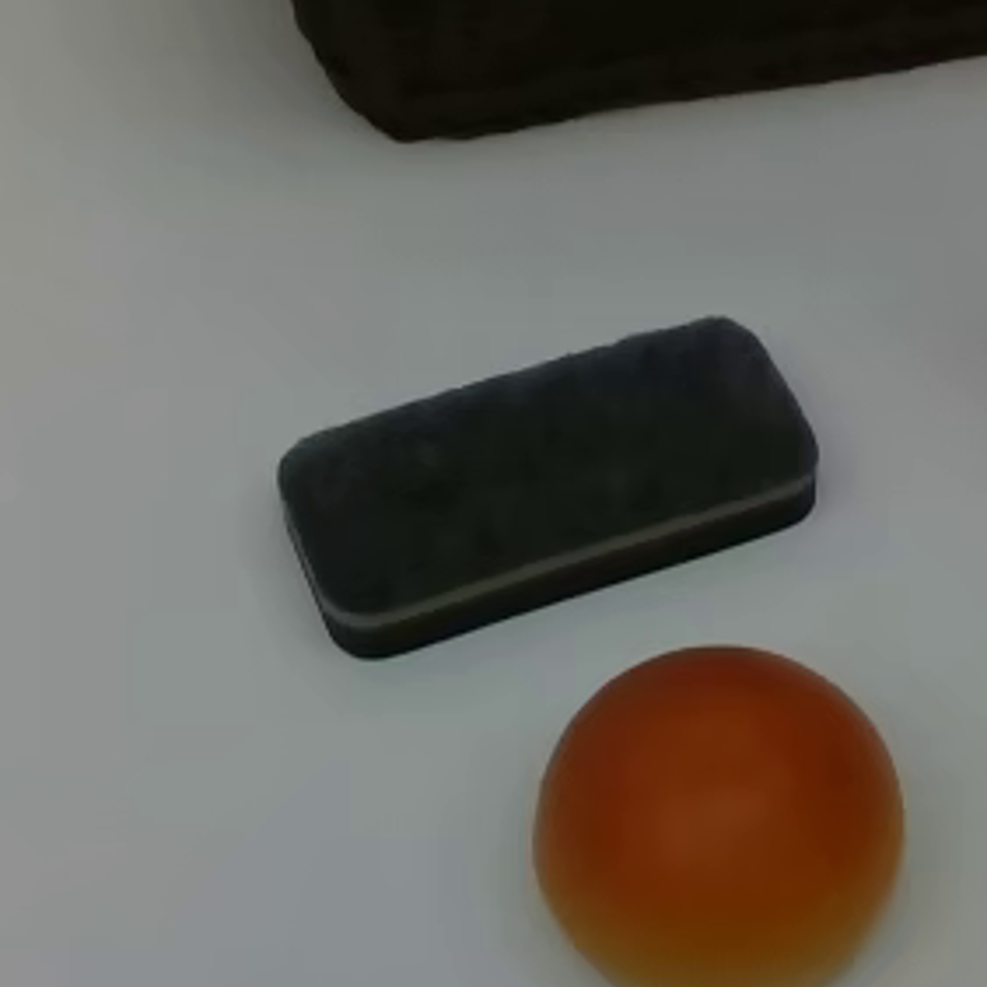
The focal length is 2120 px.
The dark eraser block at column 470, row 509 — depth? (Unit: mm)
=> Approx. 445 mm
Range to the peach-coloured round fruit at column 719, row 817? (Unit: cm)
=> Approx. 37.1 cm
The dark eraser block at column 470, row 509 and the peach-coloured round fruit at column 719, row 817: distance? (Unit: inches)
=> Approx. 4.2 in
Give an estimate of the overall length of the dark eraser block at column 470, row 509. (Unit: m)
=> Approx. 0.114 m
